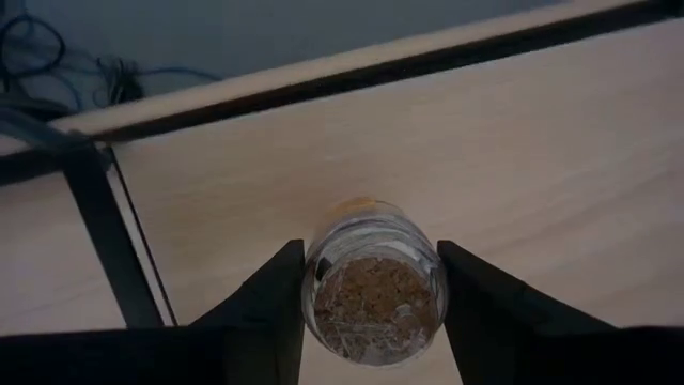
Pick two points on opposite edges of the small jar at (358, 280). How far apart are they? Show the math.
True size ≈ 3.5 cm
Edges: (305, 272), (446, 294)
Size in the image = √((446 - 305)² + (294 - 272)²) = 143 px
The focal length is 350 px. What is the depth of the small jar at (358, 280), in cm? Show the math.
Depth = focal length × true size / size in the image = 350 × 3.5 / 143 = 8.6 cm
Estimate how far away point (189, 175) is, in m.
0.148
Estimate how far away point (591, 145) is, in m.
0.195
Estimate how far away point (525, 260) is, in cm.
19.7
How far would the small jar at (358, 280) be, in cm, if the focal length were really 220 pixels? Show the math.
Depth = focal length × true size / size in the image = 220 × 3.5 / 143 = 5.4 cm
